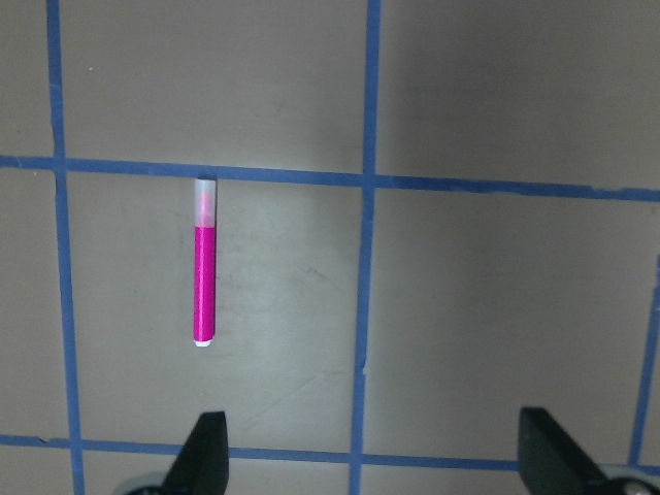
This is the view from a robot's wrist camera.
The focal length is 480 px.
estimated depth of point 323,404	408 millimetres
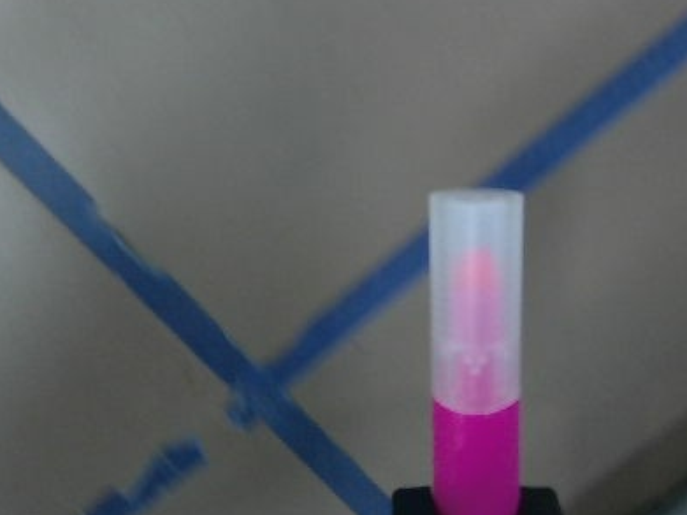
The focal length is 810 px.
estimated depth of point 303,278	212 millimetres
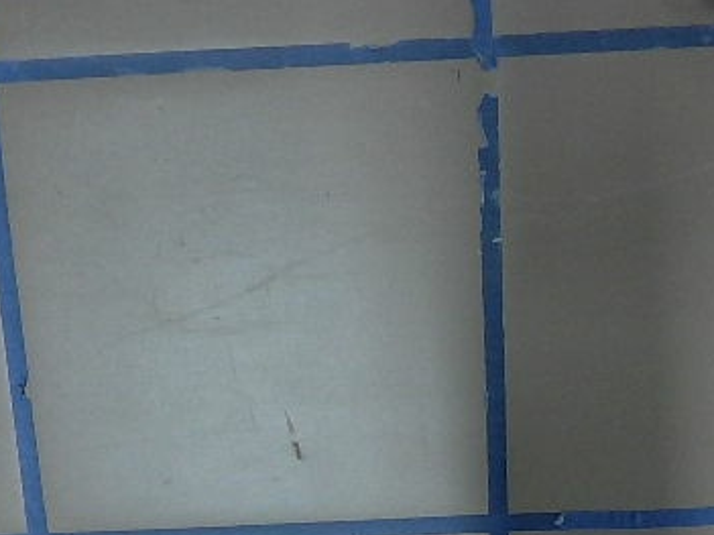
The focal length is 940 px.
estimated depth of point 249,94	463 millimetres
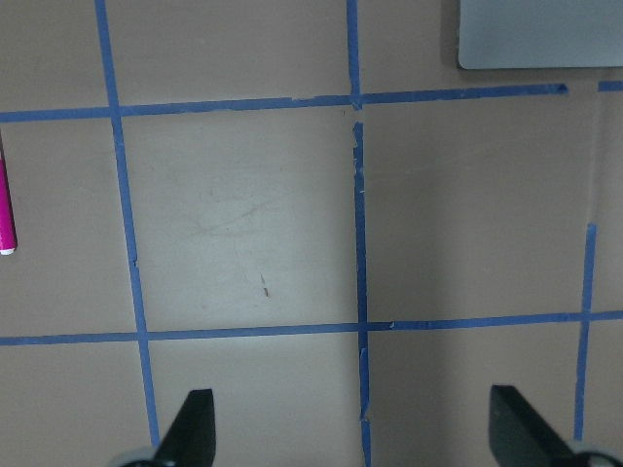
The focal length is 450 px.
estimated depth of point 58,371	507 millimetres
